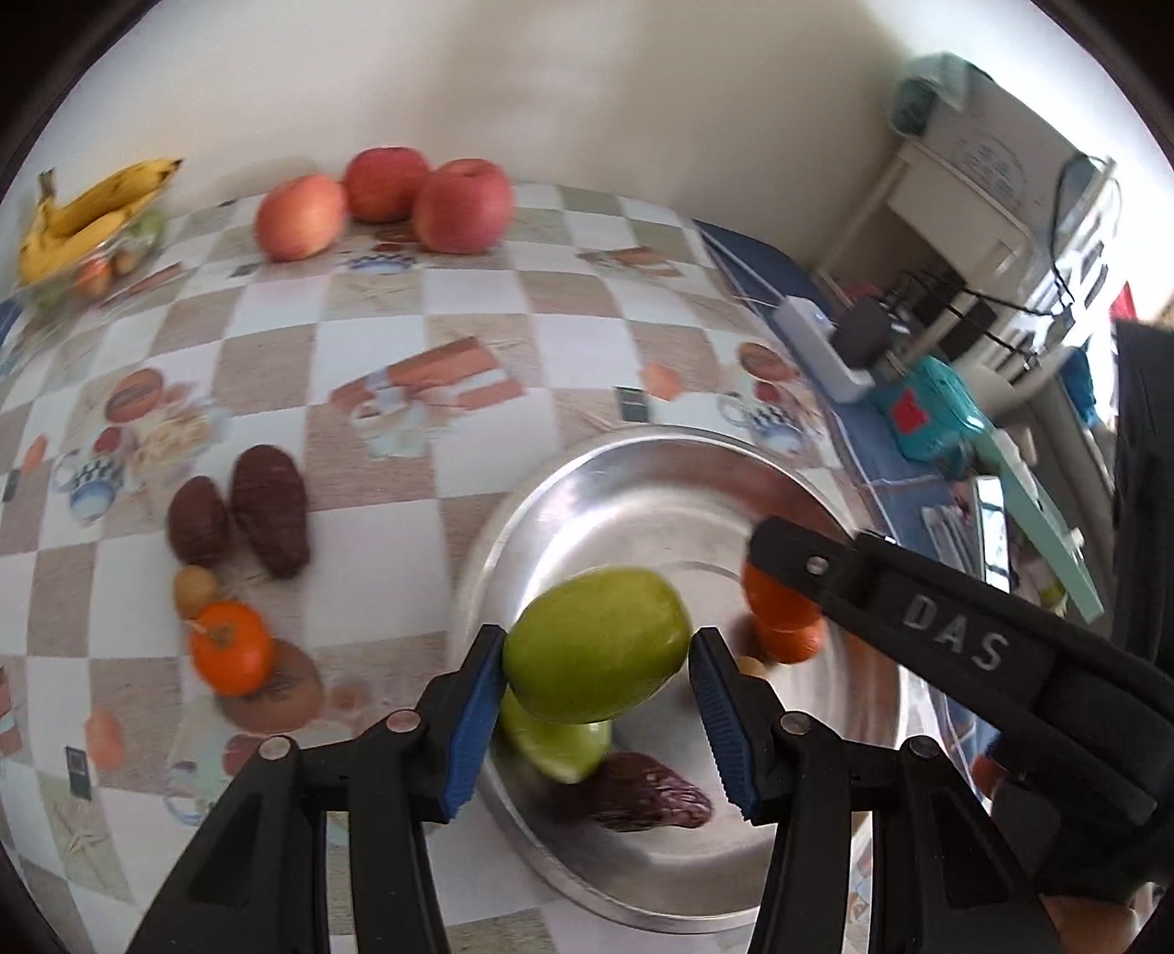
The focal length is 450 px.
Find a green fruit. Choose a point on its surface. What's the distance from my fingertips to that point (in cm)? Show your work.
Where the fingertips would meet: at (593, 633), depth ≈ 13.1 cm
Green fruit: at (601, 641), depth ≈ 10.0 cm
Forward = object depth - fingertip depth = 10.0 - 13.1 = -3.1 cm
Right of the fingertips ≈ 0.2 cm
Down from the fingertips ≈ -0.6 cm
Straight-line distance = √(forward² + right² + down²) = √((-3.1)² + 0.2² + (-0.6)²) = 3.2 cm
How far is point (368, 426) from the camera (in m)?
0.199
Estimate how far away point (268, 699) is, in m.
0.132
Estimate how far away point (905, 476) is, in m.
0.341
